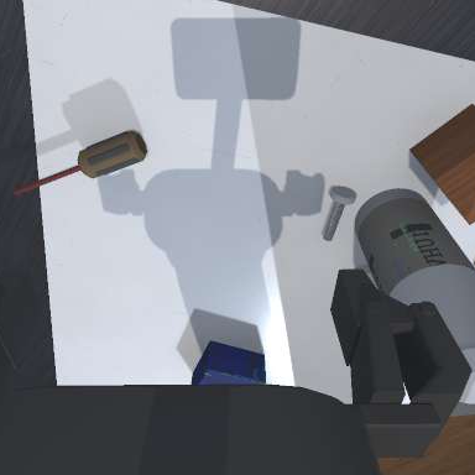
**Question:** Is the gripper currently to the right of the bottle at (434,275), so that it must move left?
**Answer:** No.

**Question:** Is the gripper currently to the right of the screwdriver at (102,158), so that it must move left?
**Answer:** Yes.

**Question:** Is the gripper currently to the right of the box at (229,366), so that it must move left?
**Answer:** No.

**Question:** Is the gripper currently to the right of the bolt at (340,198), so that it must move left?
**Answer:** No.

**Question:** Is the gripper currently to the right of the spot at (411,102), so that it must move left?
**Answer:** No.

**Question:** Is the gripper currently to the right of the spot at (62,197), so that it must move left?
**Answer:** Yes.

